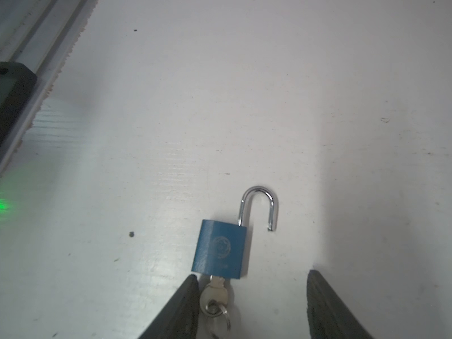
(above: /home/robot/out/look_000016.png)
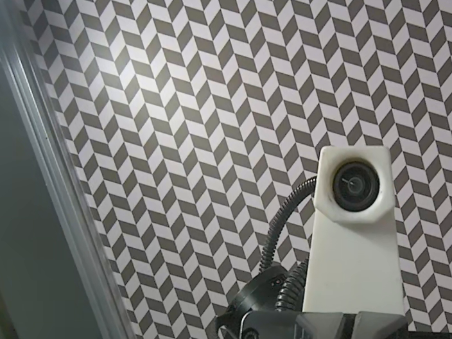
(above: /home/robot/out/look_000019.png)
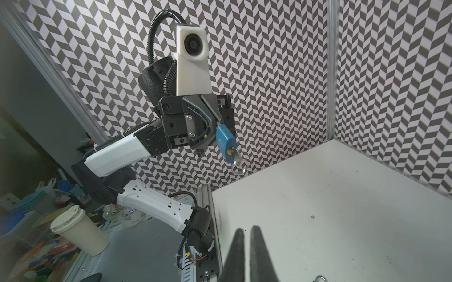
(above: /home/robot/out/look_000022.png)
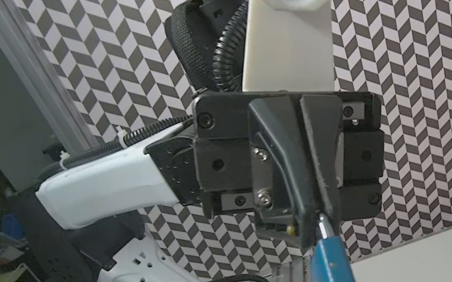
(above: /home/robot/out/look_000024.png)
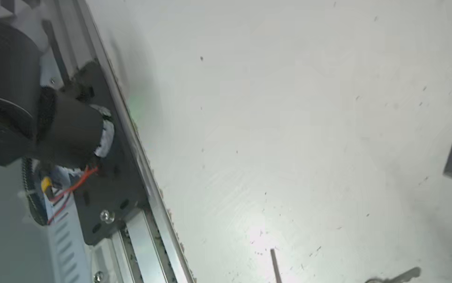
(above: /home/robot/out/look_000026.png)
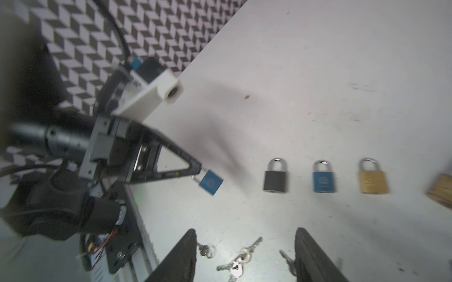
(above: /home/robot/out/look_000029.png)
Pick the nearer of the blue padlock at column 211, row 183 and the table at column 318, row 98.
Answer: the blue padlock
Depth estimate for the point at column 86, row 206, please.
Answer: ~26.1cm
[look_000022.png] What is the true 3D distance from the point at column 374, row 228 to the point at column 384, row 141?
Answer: ~34.1cm
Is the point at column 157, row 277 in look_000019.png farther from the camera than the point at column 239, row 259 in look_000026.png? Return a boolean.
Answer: true
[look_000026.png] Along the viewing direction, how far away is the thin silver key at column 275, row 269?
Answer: ~22.4cm
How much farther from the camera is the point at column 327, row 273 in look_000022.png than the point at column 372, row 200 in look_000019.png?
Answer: 21.7cm
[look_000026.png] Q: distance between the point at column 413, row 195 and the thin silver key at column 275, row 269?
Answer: ~10.8cm
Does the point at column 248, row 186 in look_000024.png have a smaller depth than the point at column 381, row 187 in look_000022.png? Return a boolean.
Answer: true
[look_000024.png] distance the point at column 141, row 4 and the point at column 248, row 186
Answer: ~50.2cm
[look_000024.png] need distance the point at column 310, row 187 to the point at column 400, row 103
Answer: ~56.4cm
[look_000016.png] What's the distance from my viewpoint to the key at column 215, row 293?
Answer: ~9.1cm
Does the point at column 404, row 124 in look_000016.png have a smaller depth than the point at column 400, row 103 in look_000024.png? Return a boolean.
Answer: true
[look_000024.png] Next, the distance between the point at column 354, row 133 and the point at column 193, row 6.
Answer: ~13.2cm
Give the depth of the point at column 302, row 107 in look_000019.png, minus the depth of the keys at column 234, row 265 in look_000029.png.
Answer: 42.3cm
